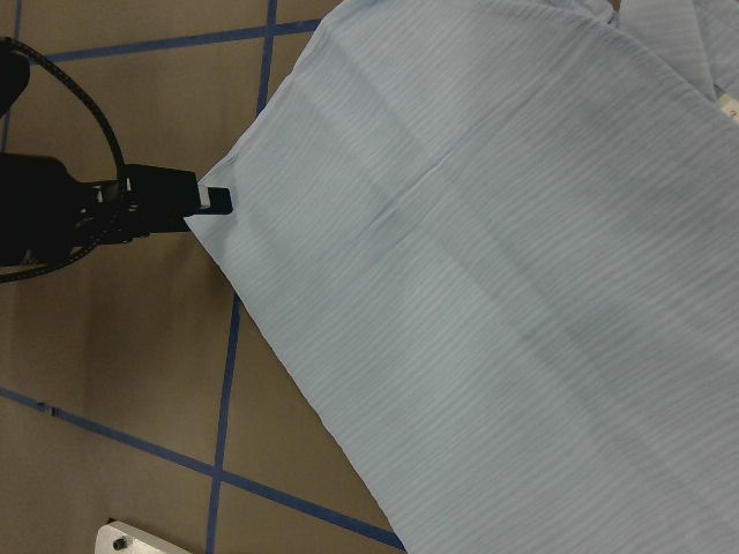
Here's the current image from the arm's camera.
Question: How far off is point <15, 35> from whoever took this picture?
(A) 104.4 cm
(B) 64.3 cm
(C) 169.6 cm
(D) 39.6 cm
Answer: B

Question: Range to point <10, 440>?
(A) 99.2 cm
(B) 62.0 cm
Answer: B

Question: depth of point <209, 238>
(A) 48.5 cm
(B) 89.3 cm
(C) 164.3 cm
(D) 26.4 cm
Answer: A

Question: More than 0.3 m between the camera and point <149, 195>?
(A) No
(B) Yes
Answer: B

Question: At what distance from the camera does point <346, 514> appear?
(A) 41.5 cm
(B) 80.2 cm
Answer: A

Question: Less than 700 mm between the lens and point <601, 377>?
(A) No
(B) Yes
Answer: B

